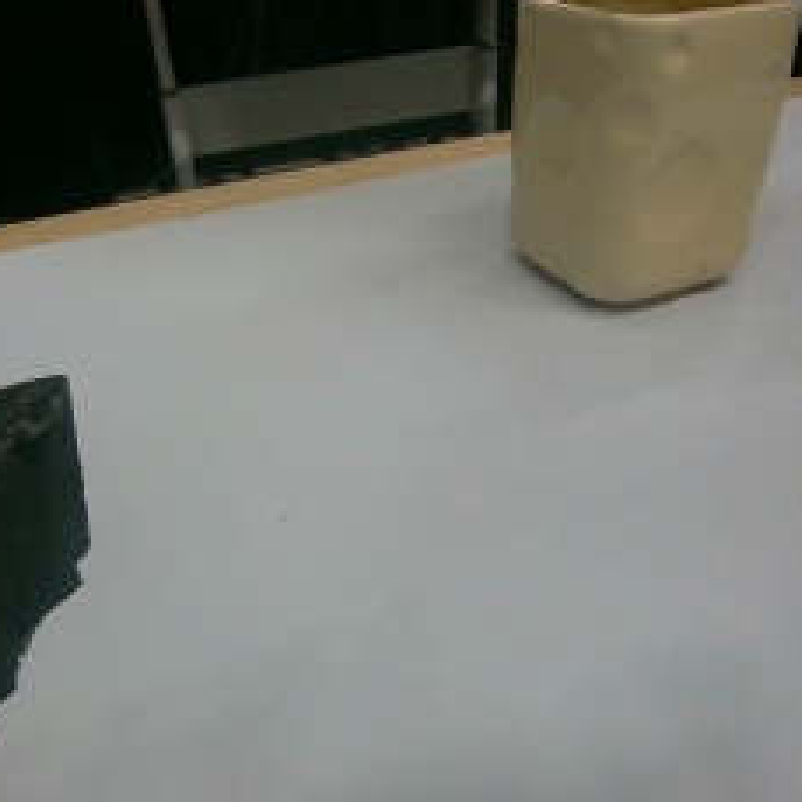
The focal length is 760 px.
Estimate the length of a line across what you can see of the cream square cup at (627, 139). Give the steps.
Physical size ≈ 9.9 cm
Edge pixels: (512, 133), (771, 147)
Size in pixels = √((771 − 512)² + (147 − 133)²) = 259 px
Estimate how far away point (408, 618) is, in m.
0.192
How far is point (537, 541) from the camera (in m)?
0.211
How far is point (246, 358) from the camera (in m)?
0.296
